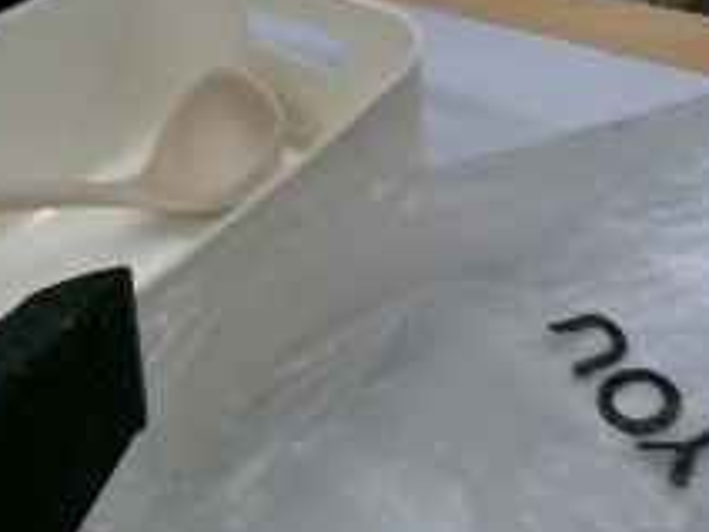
Please determine how far apart the bin located at (356, 18) and the bag located at (620, 329) are. Answer: The distance from the bin located at (356, 18) to the bag located at (620, 329) is 16.0cm.
Tell me how far into the scene the bag located at (620, 329) sits, measured from the camera. Answer: In camera coordinates, the bag located at (620, 329) has a depth of 26.9cm.
How much distance lies between the spot at (178, 35) and the spot at (663, 510), point to point? Answer: Taking depth into account, the spot at (178, 35) and the spot at (663, 510) are 31.2cm apart.
I need the actual distance from the spot at (15, 272) to the spot at (31, 393), not the on-screen one. Answer: The distance from the spot at (15, 272) to the spot at (31, 393) is 31.0cm.
From where the camera stands, is the bin located at (356, 18) or the spot at (178, 35) closer? Answer: In this photo, of the bin located at (356, 18) and the spot at (178, 35), the one closer to the camera is the bin located at (356, 18).
Tell me the distance between the camera and the spot at (15, 272). Answer: The distance from the camera to the spot at (15, 272) is 35.1cm.
Camera distance of the spot at (31, 393)? Answer: The spot at (31, 393) sits 6.9cm from the camera.
